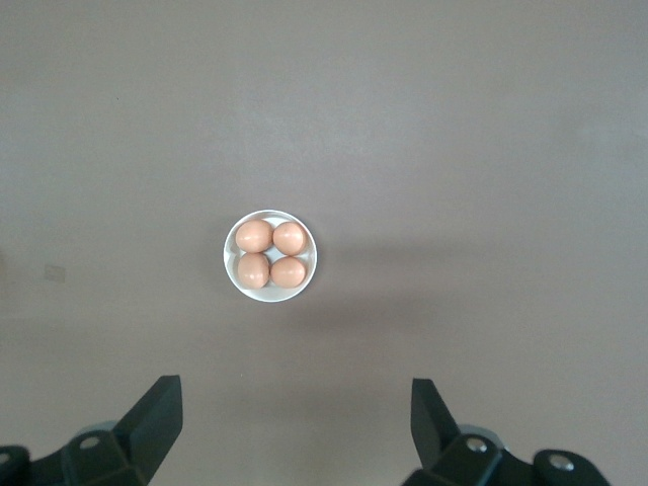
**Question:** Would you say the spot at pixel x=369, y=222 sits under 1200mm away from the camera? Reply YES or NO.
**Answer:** YES

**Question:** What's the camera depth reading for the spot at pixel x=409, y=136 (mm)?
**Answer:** 521

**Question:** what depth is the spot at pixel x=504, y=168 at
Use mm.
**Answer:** 526

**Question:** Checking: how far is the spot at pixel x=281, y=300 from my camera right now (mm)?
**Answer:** 512

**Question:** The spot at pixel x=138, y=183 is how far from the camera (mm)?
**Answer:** 535

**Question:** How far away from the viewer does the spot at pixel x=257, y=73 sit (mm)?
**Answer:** 512

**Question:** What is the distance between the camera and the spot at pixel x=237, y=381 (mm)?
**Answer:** 576

